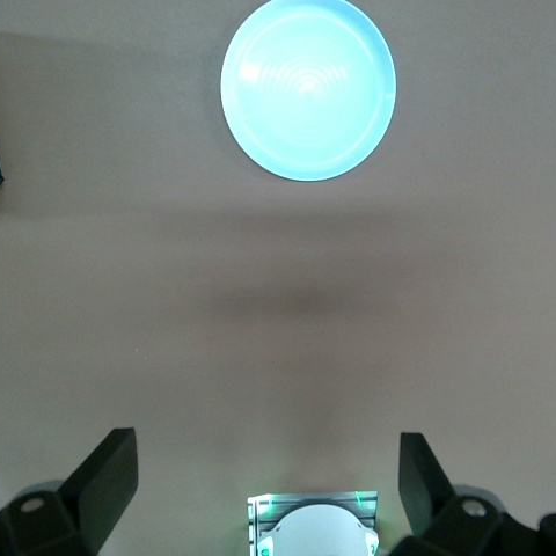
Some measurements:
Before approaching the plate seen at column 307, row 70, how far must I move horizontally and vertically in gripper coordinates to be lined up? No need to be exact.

right 0.02 m, then up 0.24 m

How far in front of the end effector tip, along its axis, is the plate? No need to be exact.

0.34 m

